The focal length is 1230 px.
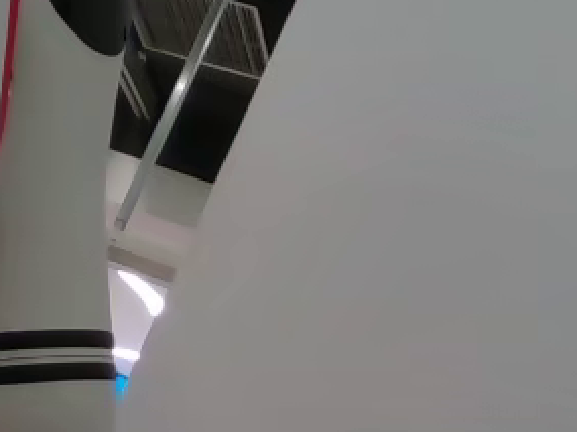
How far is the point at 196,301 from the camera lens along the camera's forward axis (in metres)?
0.841

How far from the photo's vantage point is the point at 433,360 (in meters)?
0.806

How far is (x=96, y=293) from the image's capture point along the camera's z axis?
0.481 meters

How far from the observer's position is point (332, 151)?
87.6cm

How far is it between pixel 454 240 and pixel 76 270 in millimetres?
416

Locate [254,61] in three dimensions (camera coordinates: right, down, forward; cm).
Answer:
(-9.0, -40.6, 330.0)

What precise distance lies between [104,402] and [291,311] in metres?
0.360

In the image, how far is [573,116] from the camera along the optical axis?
2.839 feet

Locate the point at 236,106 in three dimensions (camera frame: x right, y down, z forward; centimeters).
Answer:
(-15.1, -31.8, 360.7)

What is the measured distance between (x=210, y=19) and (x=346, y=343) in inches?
88.54

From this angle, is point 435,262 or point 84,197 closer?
point 84,197

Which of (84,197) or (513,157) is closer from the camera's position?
(84,197)

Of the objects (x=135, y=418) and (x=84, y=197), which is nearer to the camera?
(x=84, y=197)

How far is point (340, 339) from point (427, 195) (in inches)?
4.64

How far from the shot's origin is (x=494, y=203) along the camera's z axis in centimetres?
84.6

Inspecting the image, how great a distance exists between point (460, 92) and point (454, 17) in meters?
0.060

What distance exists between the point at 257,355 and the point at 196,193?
2976 mm

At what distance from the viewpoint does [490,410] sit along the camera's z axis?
78.9cm

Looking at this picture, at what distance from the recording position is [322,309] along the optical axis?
2.717 feet

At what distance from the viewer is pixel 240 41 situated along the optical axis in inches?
127.54

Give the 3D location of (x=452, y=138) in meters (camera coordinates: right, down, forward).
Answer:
(0.111, -0.052, 0.869)
